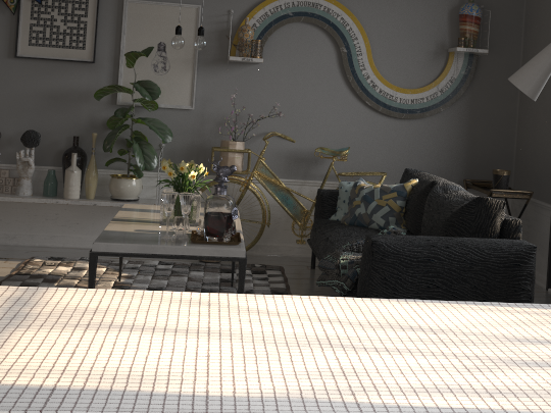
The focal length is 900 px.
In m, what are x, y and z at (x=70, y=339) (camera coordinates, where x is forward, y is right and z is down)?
(1.75, -0.37, 0.24)

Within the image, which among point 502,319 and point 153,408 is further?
point 502,319

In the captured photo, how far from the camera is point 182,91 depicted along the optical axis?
6947 mm

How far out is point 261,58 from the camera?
6.71 m

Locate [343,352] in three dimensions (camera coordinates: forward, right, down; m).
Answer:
(1.75, 0.13, 0.27)

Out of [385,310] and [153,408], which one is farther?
[385,310]

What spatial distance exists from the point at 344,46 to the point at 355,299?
5.01 m

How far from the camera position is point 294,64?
6.99 metres

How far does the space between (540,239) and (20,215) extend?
3867mm

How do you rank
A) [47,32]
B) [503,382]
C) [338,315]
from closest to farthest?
[503,382]
[338,315]
[47,32]

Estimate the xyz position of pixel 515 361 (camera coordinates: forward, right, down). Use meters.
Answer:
(1.74, 0.46, 0.29)

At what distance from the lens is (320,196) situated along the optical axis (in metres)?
6.51

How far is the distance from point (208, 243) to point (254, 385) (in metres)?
2.96

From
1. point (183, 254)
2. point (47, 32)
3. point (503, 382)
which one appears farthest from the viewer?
point (47, 32)

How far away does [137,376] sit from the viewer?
1551 mm

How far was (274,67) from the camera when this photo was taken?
275 inches

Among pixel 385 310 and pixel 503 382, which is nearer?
pixel 503 382

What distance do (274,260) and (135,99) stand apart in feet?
5.25

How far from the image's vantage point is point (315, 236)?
6124mm

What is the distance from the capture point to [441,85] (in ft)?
23.1

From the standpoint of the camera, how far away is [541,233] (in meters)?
6.56

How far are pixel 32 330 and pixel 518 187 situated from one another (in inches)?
229

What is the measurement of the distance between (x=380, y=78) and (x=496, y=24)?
1.06m
